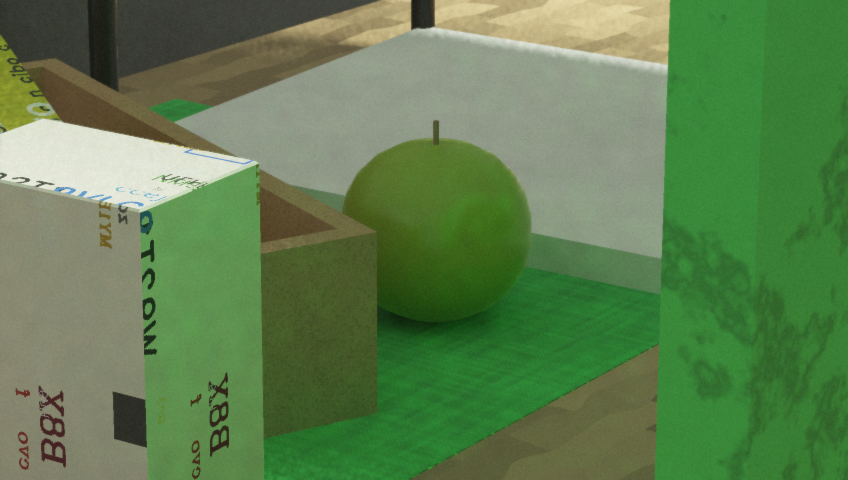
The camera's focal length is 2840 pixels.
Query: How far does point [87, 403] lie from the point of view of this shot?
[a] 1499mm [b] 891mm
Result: b
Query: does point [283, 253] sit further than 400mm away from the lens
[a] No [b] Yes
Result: b
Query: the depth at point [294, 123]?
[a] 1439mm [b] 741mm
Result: a
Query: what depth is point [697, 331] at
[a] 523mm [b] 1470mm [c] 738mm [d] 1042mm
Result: a
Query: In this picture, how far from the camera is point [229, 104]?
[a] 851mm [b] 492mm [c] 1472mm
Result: c
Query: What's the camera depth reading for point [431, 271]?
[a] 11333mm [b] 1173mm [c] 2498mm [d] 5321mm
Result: b
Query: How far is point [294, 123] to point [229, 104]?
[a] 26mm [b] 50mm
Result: b
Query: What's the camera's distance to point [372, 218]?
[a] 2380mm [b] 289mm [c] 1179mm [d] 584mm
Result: c
